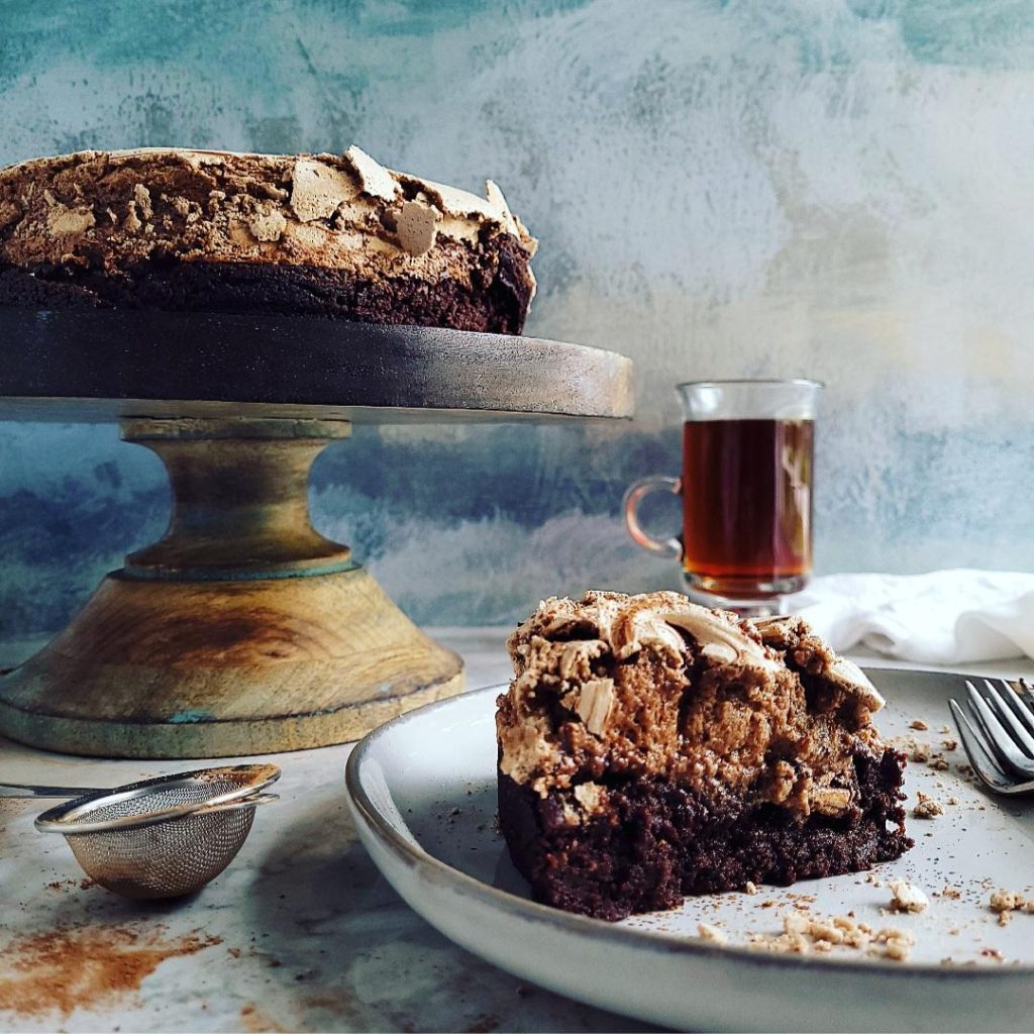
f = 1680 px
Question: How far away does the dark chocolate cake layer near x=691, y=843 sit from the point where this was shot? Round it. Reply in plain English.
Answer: It's roughly 43 centimeters from the lens.

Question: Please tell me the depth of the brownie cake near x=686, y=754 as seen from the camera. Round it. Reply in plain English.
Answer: Somewhere near 44 centimeters.

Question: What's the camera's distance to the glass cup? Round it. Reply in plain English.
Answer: 74 centimeters, roughly.

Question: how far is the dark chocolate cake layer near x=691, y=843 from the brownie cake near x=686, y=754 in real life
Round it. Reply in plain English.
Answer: Estimated: 2 centimeters.

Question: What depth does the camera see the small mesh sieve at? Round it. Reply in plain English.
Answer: Maybe 42 centimeters.

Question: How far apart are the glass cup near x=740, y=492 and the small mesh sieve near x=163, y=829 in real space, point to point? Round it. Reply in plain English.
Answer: Approximately 38 centimeters.

